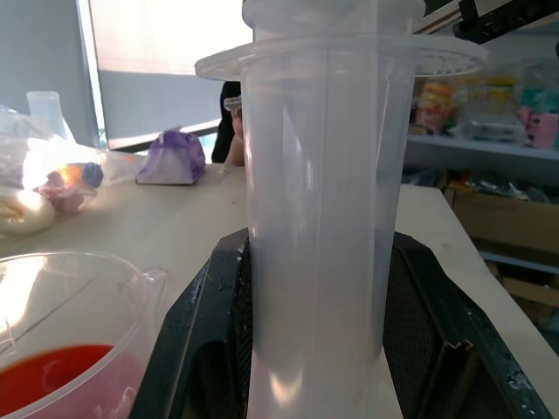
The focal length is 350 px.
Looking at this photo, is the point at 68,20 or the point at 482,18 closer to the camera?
the point at 482,18

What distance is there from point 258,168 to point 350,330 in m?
0.042

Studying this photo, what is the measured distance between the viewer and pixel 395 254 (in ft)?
0.262

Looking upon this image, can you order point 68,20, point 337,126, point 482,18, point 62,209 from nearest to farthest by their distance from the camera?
point 337,126, point 482,18, point 62,209, point 68,20

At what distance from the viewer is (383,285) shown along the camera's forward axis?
0.080m

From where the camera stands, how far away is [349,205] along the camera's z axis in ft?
0.231

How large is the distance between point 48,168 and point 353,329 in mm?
483

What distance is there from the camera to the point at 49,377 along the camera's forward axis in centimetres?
16.1

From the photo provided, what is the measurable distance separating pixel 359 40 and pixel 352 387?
3.05 inches

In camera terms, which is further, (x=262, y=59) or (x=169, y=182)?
(x=169, y=182)

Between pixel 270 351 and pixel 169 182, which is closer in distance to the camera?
pixel 270 351

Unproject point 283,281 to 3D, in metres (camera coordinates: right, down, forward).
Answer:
(0.001, 0.016, 0.078)

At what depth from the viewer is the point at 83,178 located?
0.480 metres

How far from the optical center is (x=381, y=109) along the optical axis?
0.068 m

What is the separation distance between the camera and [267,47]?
0.067 metres

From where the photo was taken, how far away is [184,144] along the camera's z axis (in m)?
0.643

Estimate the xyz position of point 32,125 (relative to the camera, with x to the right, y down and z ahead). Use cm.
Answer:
(-41.4, -14.5, 58.2)

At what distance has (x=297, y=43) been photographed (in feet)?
0.210

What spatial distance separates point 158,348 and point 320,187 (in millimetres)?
42

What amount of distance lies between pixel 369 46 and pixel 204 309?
5.7 cm

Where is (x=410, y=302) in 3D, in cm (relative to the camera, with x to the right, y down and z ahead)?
(2.6, 1.8, 6.9)

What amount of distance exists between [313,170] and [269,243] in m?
0.020

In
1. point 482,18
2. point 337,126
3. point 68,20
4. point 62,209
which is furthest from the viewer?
point 68,20
